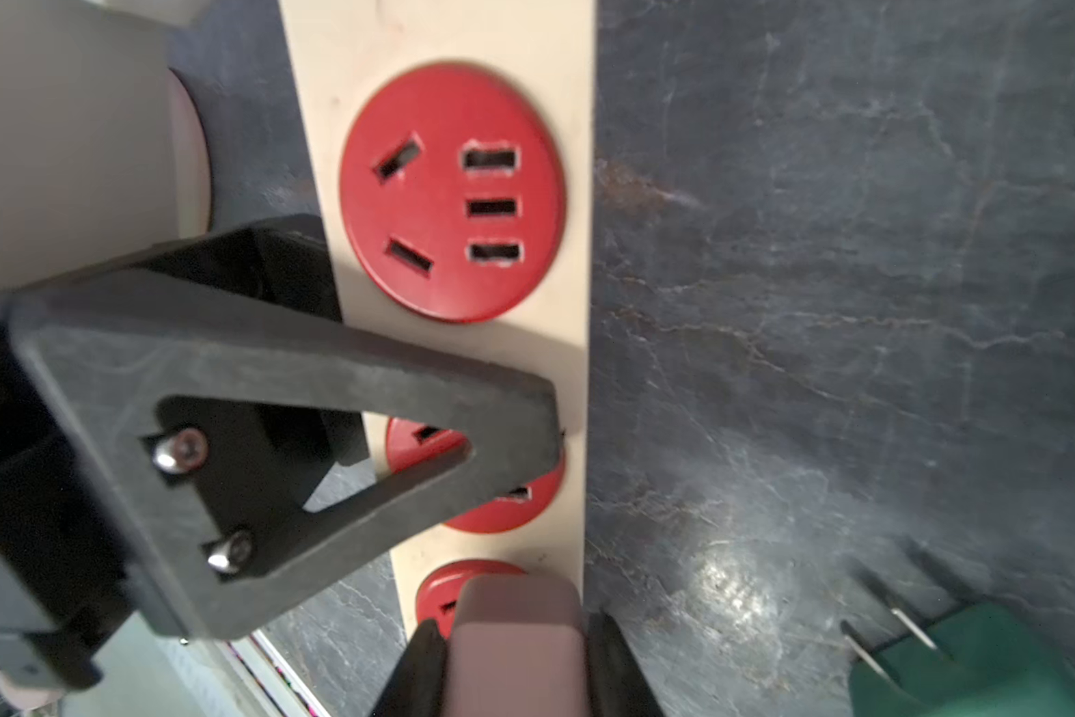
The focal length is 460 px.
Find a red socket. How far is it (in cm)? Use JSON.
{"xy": [439, 594], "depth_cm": 10.0}
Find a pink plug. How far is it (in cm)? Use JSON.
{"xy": [517, 697], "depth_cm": 7.4}
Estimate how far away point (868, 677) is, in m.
0.12
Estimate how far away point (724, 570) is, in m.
0.14
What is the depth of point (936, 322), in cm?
10.7
